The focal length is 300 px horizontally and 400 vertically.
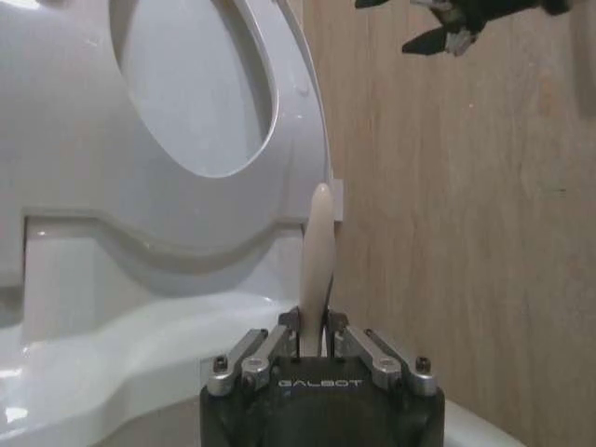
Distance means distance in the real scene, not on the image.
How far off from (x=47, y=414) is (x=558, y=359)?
683mm

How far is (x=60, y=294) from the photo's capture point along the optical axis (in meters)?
0.25

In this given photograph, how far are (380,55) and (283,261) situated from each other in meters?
0.59

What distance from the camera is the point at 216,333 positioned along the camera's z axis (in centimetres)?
30.4

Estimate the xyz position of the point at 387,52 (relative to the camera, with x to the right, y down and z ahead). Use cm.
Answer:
(22.3, -33.9, 77.9)

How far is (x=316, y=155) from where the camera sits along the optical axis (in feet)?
1.44

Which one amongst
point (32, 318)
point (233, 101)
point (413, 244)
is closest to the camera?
point (32, 318)

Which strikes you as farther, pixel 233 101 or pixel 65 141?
pixel 233 101

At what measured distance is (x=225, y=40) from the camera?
48.2 cm

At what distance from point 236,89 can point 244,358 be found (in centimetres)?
40.8

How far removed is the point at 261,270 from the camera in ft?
1.26

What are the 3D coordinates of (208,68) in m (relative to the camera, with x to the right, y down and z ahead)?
(-0.140, -0.180, 0.454)

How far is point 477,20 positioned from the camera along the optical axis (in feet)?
1.04

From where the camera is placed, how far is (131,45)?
390 millimetres

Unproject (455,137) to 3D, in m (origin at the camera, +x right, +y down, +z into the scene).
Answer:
(0.330, -0.145, 0.645)

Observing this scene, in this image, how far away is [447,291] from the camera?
64.9 centimetres

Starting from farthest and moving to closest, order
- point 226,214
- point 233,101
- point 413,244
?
point 413,244 > point 233,101 > point 226,214

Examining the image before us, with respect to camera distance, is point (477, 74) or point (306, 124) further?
point (477, 74)

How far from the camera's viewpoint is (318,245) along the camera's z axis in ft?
0.60

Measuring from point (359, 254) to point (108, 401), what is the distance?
26.34 inches

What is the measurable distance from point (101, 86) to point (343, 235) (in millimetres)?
676

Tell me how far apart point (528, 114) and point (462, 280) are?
0.864 feet

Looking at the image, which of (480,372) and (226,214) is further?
(480,372)
